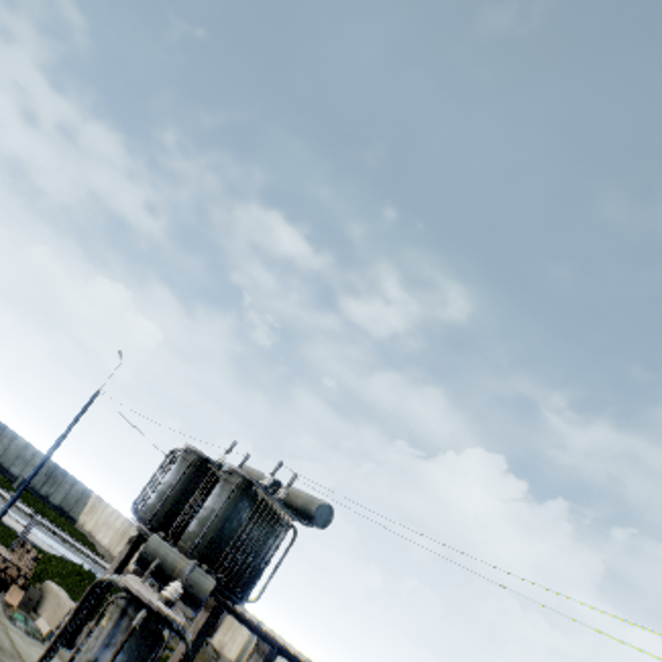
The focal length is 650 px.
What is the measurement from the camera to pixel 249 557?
58.4ft

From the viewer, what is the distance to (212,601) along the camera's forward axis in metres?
15.9

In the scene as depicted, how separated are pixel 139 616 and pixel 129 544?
328 inches

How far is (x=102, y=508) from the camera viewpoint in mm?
55442

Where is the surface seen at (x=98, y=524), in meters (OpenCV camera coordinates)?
(-20.48, 16.74, 54.18)

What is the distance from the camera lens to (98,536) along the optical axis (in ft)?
174

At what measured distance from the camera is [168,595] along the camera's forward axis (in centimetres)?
1253

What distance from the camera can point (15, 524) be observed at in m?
31.8

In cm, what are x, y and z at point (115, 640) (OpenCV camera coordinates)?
(-392, 548, 1126)

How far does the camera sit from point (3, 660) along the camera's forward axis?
1304 cm

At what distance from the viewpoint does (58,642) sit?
1181 centimetres

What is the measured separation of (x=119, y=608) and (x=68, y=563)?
20.2 metres

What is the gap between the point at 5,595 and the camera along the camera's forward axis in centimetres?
1782

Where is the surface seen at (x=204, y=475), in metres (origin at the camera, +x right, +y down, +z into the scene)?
(-4.12, 4.48, 20.02)
